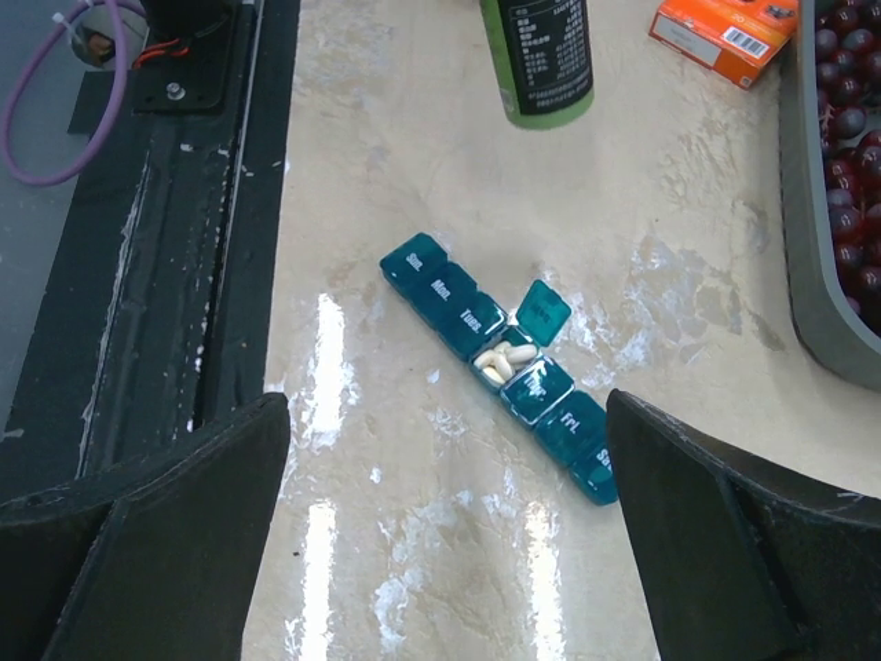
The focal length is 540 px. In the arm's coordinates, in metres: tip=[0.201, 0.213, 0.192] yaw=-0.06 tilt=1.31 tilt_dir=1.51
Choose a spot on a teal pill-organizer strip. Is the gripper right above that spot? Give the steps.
Teal pill-organizer strip: at (567, 423)
Where the gripper would land: (446, 500)
Gap right in the picture ≈ 0.069 m
Gap up in the picture ≈ 0.039 m
Picture right, in the arm's axes = (cos(yaw), sin(yaw)) = (cos(-0.06), sin(-0.06)) = (0.998, -0.060)
Picture up, in the arm's axes = (-sin(yaw), cos(yaw)) = (0.060, 0.998)
Move = gap right * picture right + gap up * picture up = 0.069 * (0.998, -0.060) + 0.039 * (0.060, 0.998) = (0.071, 0.035) m
Target = tip + move = (0.201, 0.213) + (0.071, 0.035) = (0.272, 0.248) m
Distance to move = sqrt(0.071^2 + 0.035^2) = 0.079 m
Lined up (within 0.02 m)? 0.079 >= 0.02, so no
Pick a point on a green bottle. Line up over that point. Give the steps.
Green bottle: at (540, 44)
Where the gripper would land: (446, 500)
Gap right in the picture ≈ 0.042 m
Gap up in the picture ≈ 0.183 m
Picture right, in the arm's axes = (cos(yaw), sin(yaw)) = (cos(-0.06), sin(-0.06)) = (0.998, -0.060)
Picture up, in the arm's axes = (-sin(yaw), cos(yaw)) = (0.060, 0.998)
Move = gap right * picture right + gap up * picture up = 0.042 * (0.998, -0.060) + 0.183 * (0.060, 0.998) = (0.053, 0.180) m
Target = tip + move = (0.201, 0.213) + (0.053, 0.180) = (0.254, 0.393) m
Distance to move = sqrt(0.053^2 + 0.180^2) = 0.188 m
Already lined up (within 0.02 m)? 0.188 >= 0.02, so no
